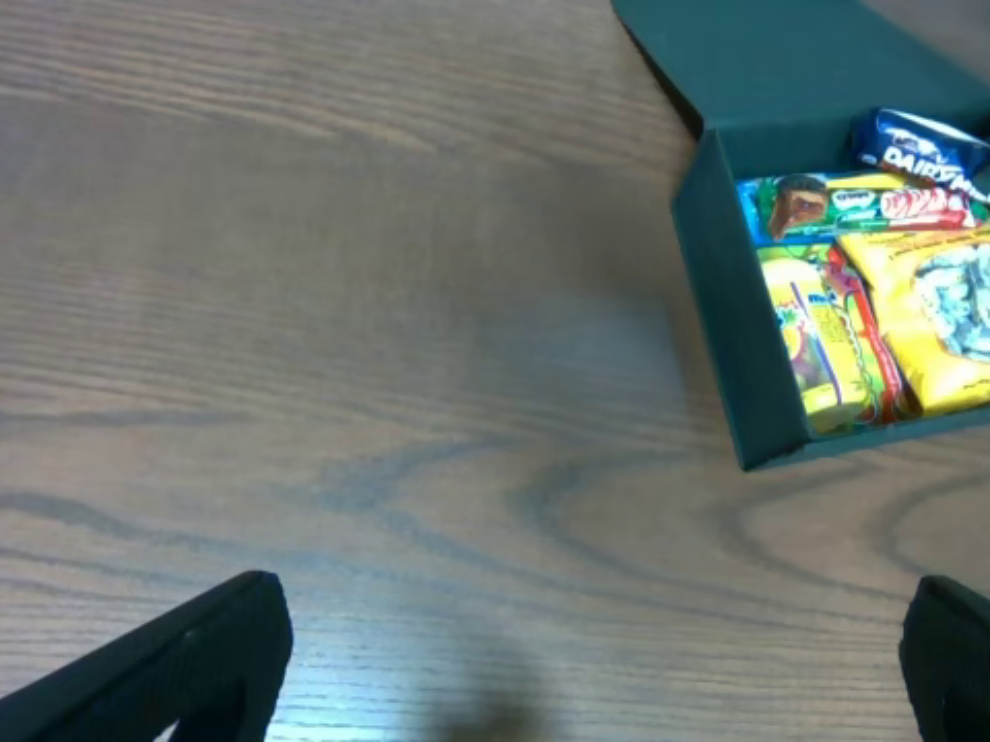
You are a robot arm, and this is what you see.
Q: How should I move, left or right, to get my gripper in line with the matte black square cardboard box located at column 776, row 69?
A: right
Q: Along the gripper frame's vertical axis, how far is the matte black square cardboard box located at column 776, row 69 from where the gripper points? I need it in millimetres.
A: 58 up
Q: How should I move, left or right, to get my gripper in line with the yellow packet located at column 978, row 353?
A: right
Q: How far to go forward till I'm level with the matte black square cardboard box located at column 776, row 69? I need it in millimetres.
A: 402
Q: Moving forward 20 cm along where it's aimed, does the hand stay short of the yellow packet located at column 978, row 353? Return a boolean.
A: true
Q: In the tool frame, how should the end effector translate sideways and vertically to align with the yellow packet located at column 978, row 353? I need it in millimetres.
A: 216 right, 82 down
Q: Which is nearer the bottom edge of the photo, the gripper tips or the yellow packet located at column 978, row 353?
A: the gripper tips
